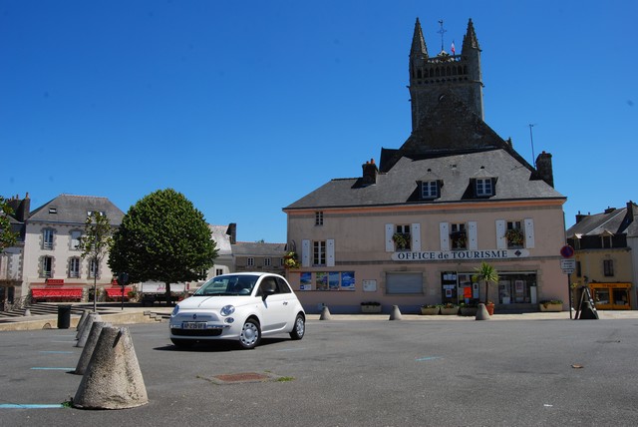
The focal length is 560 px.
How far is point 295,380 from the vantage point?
22.0 feet

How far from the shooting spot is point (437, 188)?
33312 millimetres

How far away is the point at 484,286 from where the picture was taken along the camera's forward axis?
31.1 metres

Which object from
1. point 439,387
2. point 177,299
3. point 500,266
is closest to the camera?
point 439,387

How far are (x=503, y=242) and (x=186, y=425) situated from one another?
96.2ft

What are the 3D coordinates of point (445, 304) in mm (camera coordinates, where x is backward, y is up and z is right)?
(-30594, -4971, 6872)

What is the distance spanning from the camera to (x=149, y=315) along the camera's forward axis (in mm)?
25875

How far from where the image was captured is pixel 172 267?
40.4 meters

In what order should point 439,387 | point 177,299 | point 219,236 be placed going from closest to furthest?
1. point 439,387
2. point 177,299
3. point 219,236

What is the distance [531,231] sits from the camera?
31.2m

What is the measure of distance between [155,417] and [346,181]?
3193 centimetres

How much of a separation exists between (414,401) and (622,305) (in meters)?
51.6

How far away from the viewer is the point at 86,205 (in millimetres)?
52812

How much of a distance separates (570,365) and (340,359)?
3.32 metres

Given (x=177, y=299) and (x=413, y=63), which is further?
(x=413, y=63)

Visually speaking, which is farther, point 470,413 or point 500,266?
point 500,266

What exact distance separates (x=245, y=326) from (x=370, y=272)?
23.4 m

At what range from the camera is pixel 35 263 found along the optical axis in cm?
4862

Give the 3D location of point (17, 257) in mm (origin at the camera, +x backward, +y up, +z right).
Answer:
(-48156, -3805, -25866)

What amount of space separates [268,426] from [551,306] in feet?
93.9

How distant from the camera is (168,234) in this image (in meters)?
40.4

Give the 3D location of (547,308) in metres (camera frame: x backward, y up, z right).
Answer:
(-29.98, -5.08, 12.22)

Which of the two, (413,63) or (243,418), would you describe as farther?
(413,63)
